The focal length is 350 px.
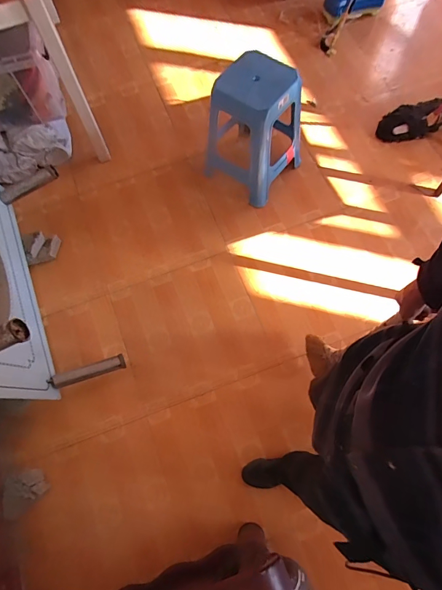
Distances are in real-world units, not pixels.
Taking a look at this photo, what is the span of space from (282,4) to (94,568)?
2.964 m

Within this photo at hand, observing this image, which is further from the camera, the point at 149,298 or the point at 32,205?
the point at 32,205

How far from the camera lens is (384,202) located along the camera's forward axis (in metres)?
1.757

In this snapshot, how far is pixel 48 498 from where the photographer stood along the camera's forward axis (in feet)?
4.078

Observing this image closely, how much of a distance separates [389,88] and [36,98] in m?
1.786

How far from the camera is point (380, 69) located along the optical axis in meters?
2.092

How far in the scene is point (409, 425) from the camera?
0.924ft

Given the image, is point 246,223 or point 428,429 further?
point 246,223

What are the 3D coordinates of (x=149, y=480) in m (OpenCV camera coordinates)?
(-0.274, 0.715, 1.238)

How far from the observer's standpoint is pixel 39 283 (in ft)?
5.213

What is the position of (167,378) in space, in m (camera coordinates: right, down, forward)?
(-0.223, 0.360, 1.408)

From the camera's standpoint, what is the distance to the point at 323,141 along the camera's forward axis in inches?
74.07

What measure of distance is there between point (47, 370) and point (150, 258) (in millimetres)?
676

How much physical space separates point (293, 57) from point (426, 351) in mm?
2260

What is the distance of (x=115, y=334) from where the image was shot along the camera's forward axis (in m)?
1.483

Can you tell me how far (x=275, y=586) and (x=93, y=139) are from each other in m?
1.912

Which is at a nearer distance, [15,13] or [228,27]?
[15,13]

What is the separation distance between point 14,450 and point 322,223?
1.627 meters

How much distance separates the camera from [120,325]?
1.503m

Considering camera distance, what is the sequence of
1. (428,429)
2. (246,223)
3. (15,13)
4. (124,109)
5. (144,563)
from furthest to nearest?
(124,109) > (246,223) > (15,13) > (144,563) > (428,429)

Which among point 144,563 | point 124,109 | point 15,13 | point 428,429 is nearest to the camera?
point 428,429

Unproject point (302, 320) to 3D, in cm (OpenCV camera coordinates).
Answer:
(35.5, 12.6, 149.6)

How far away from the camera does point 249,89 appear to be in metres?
1.408
